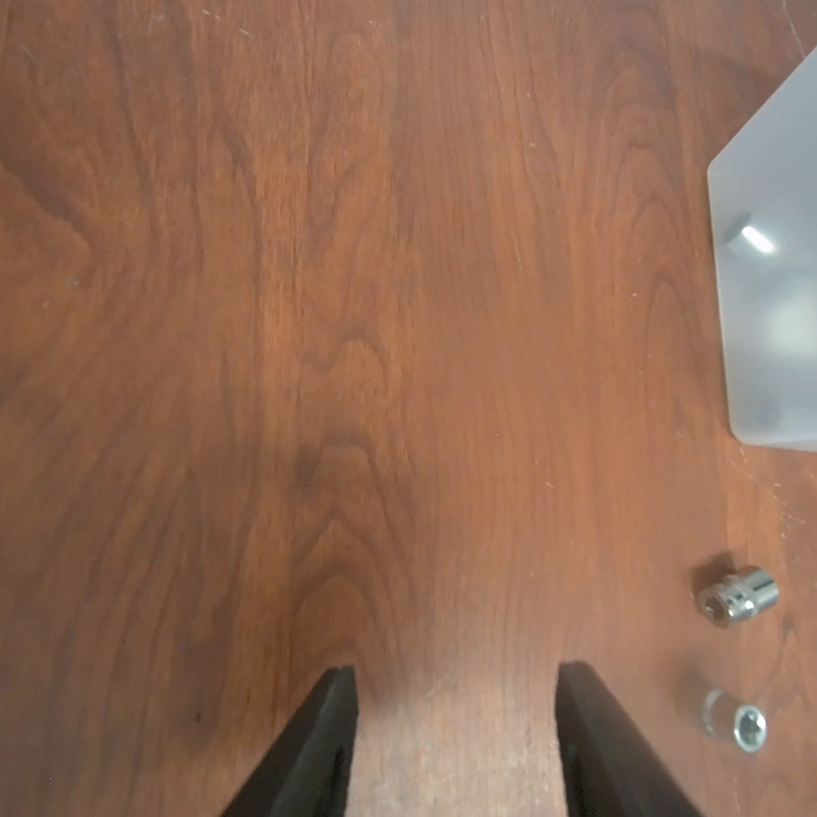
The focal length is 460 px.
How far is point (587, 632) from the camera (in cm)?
16.2
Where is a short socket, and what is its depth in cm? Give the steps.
Location: (745, 594)
Opposite edges: (705, 615), (772, 578)
Size in pixels = √((772 − 705)² + (615 − 578)²) = 77 px
Real size ≈ 2.9 cm
Depth = focal length × real size / size in pixels = 460 × 2.9 / 77 = 17.3 cm
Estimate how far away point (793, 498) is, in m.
0.206
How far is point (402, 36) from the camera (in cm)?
17.9
